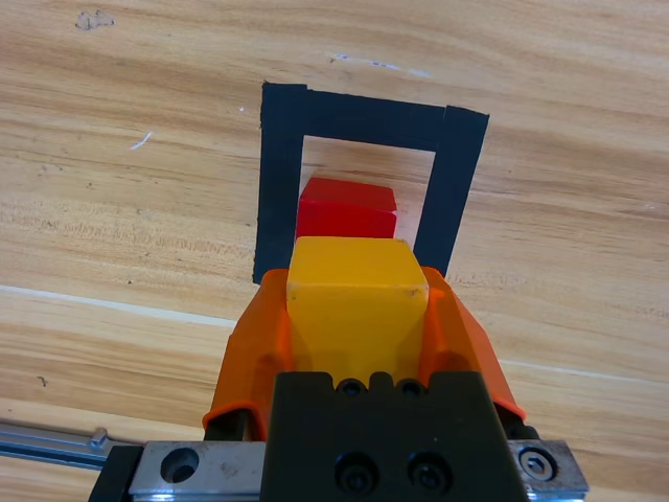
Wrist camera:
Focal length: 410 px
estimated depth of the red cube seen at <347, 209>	16.4 cm.
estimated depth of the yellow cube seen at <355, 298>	11.5 cm.
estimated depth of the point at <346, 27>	17.3 cm.
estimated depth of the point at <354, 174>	19.9 cm.
